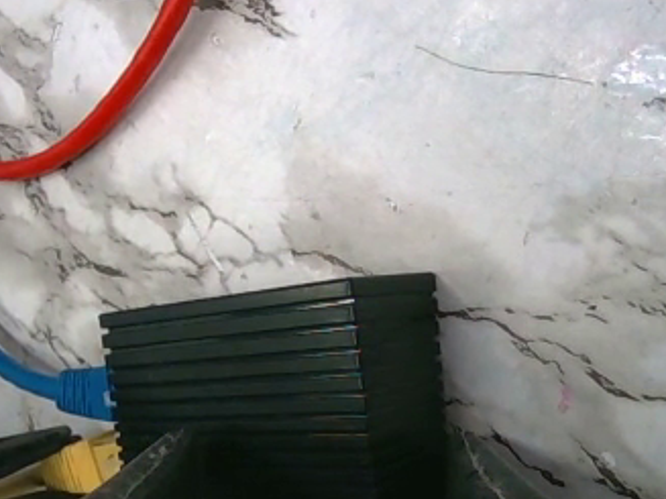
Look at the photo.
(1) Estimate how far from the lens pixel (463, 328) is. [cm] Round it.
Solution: I'd estimate 15 cm.
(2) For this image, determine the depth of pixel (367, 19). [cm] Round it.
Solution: 16 cm.
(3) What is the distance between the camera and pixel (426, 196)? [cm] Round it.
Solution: Roughly 15 cm from the viewpoint.
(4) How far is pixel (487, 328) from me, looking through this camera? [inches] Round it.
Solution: Depth: 6 in.
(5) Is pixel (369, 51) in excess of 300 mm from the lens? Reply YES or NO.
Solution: NO.
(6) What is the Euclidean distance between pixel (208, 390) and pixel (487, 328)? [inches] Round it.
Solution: 2 in
